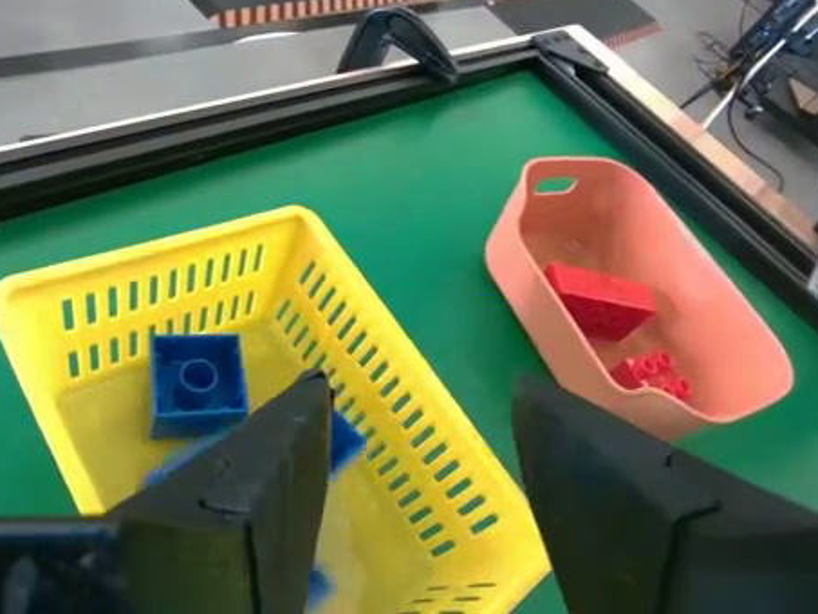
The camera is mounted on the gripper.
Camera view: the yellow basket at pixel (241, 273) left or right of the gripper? Left.
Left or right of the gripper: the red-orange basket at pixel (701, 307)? Right.
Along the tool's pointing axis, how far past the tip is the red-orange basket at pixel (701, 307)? Approximately 20.9 centimetres.
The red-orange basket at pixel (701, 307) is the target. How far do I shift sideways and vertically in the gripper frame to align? 17.4 centimetres right and 6.3 centimetres down.
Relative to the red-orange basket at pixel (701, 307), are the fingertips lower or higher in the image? Lower.
